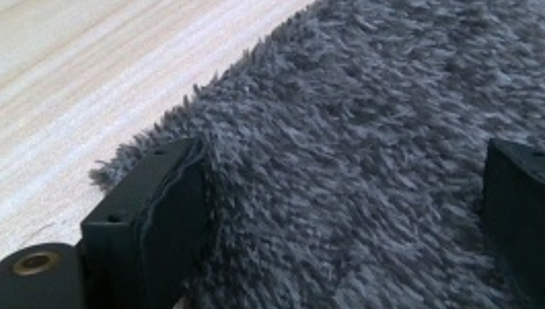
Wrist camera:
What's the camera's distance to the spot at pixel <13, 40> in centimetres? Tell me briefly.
Around 14.0 cm.

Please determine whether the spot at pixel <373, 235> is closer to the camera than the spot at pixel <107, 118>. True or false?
True

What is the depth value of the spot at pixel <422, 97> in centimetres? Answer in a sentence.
That's 10.4 cm.

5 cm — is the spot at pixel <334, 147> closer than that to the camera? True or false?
False

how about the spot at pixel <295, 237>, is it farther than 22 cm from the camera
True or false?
False

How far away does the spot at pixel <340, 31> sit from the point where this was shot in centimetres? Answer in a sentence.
The spot at pixel <340, 31> sits about 11.8 cm away.

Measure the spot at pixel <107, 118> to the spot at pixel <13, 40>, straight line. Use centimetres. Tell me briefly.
Just about 4.2 cm.

